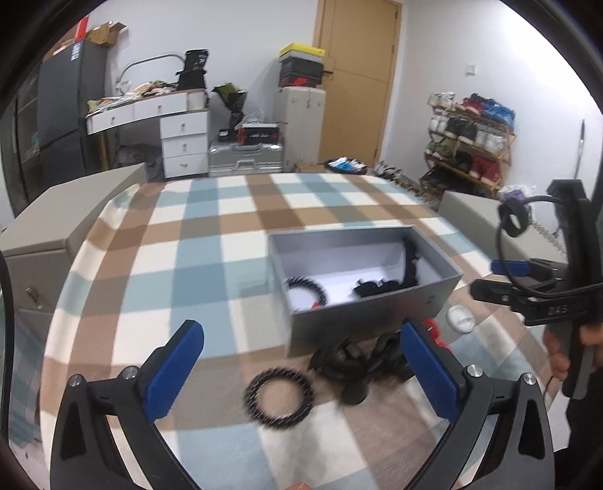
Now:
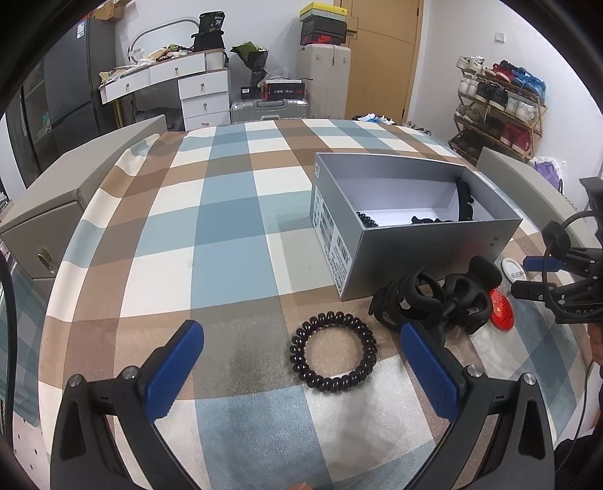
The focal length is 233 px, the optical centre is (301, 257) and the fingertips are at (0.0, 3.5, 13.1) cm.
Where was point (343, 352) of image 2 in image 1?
[287, 398]
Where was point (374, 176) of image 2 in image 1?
[323, 248]
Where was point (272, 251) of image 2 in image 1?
[233, 315]
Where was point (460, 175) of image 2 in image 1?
[407, 236]
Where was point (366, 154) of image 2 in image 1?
[316, 227]
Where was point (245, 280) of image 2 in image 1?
[211, 341]
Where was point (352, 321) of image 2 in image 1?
[294, 375]
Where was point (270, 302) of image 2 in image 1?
[230, 359]
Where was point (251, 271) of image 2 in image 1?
[215, 333]
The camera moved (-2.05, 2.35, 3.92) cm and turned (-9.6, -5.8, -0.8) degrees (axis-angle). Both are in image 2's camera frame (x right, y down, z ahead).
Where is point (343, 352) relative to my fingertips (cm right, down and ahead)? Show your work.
Match in image 1: (287, 398)
Lens distortion: too large to triangulate
Depth by eye ≈ 13.0 cm
Right of the camera ≈ 2.5 cm
Down from the camera ≈ 5.7 cm
Offset = (right, down, depth) - fingertips = (2.5, 5.7, 13.0) - (0.0, 3.5, 13.1) = (2.5, 2.2, -0.1) cm
If I closed now, would that point be between the fingertips? no
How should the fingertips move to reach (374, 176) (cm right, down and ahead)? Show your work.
Match in image 1: (323, 248)
Lens distortion: too large to triangulate
Depth by eye ≈ 19.5 cm
Right of the camera ≈ 6.6 cm
Down from the camera ≈ -7.3 cm
Offset = (right, down, depth) - fingertips = (6.6, -7.3, 19.5) - (0.0, 3.5, 13.1) = (6.6, -10.8, 6.4) cm
If I closed now, would that point be between the fingertips? no
